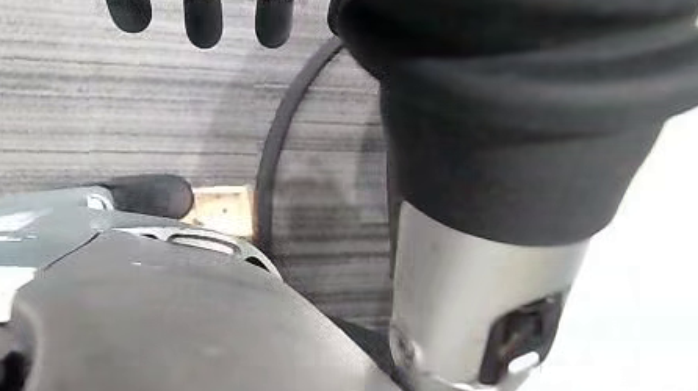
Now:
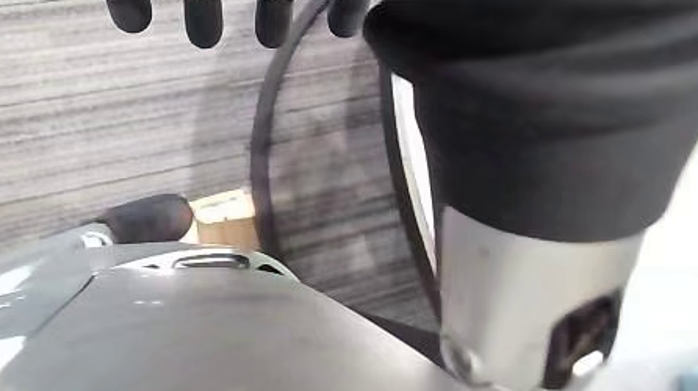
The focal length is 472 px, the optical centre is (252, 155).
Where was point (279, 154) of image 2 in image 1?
[289, 160]
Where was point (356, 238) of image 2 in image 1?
[352, 258]
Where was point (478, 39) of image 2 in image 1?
on the gripper
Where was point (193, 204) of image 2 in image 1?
[196, 190]
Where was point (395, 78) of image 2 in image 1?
hidden
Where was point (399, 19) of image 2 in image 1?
on the gripper
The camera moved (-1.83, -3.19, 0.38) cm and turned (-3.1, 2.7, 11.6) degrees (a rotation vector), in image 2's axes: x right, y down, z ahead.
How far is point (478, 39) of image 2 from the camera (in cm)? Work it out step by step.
In image 1: it moves with the camera, so can't triangulate
Depth ≈ 5.7 cm
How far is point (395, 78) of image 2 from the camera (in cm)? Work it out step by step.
In image 1: hidden, so can't triangulate
Depth ≈ 28.6 cm
